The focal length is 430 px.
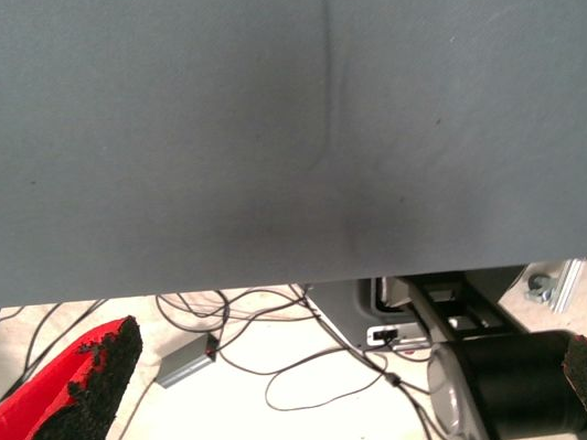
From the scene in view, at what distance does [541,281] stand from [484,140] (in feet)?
4.300

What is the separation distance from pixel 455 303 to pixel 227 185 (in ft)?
2.307

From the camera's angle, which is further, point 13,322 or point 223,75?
point 13,322

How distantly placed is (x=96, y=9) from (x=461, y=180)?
0.522 ft

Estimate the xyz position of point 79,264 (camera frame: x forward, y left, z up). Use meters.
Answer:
(0.203, 0.099, -0.021)

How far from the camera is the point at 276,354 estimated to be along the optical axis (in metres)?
1.422

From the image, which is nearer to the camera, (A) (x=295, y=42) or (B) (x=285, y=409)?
(A) (x=295, y=42)

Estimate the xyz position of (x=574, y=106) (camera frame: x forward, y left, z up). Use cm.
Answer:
(17.7, -11.9, 4.8)

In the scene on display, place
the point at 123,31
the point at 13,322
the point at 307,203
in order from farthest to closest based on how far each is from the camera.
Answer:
the point at 13,322 → the point at 307,203 → the point at 123,31

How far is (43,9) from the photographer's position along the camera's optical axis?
15.4cm

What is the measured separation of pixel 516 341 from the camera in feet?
1.647

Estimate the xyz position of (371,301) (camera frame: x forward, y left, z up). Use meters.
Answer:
(0.925, -0.170, -0.179)

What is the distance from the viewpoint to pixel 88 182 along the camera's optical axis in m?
0.185

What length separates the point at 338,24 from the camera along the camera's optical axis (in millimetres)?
159

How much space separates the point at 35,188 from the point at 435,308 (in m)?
0.592

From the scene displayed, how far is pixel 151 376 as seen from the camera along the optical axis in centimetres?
145.5

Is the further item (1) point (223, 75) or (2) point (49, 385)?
(1) point (223, 75)

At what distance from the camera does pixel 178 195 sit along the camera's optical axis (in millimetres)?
189

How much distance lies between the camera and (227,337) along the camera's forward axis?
137.9cm

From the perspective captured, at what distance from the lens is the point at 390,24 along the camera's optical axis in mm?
160

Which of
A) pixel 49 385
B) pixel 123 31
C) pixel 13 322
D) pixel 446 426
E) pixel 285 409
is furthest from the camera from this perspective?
pixel 285 409

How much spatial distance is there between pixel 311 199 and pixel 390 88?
2.24 inches

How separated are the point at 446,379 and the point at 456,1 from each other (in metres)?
0.439
